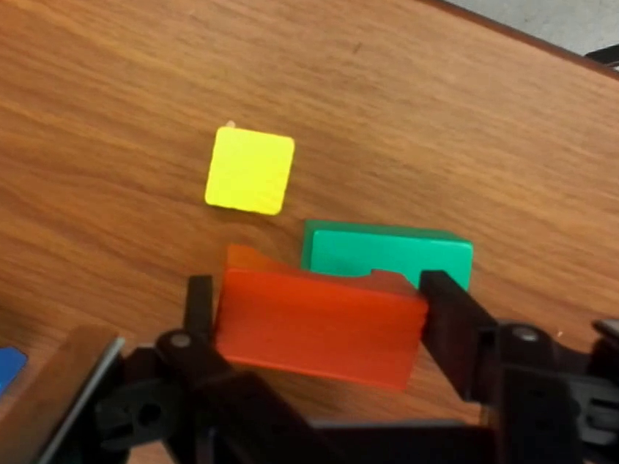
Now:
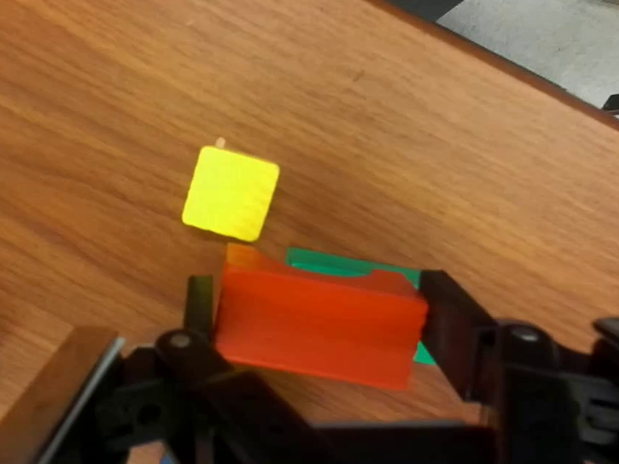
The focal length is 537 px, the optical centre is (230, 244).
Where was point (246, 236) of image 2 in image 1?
[269, 209]
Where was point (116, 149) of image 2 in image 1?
[130, 142]
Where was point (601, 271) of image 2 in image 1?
[605, 212]
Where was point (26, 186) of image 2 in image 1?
[44, 188]
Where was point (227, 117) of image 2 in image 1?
[234, 100]
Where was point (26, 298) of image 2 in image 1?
[55, 297]
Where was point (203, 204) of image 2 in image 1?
[224, 183]
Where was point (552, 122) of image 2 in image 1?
[545, 74]
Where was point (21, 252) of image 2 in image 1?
[45, 252]
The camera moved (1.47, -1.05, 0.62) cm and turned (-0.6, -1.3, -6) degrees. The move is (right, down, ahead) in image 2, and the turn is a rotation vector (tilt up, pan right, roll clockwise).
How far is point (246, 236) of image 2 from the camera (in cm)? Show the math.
Same point in image 1: (269, 209)
Lens distortion: small
Corrected for the turn = (269, 209) rotated by (0.6, 1.3, 6) degrees = (285, 208)
Disparity in x = 285 - 246 = 39 px
Pixels from centre = 285 - 230 = 55 px
Depth = (focal length · move right - pixels from centre · move ahead) / disparity = (537 · 1.47 - 55 · 0.62) / 39 = (789.39 - 34.1) / 39 = 755.29 / 39 = 19.4 cm
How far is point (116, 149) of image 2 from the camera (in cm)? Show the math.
Same point in image 1: (130, 142)
Lens distortion: small
Corrected for the turn = (130, 142) rotated by (0.6, 1.3, 6) degrees = (154, 127)
Disparity in x = 154 - 116 = 38 px
Pixels from centre = 154 - 230 = -76 px
Depth = (focal length · move right - pixels from centre · move ahead) / disparity = (537 · 1.47 - (-76) · 0.62) / 38 = (789.39 - (-47.12)) / 38 = 836.51 / 38 = 22.0 cm
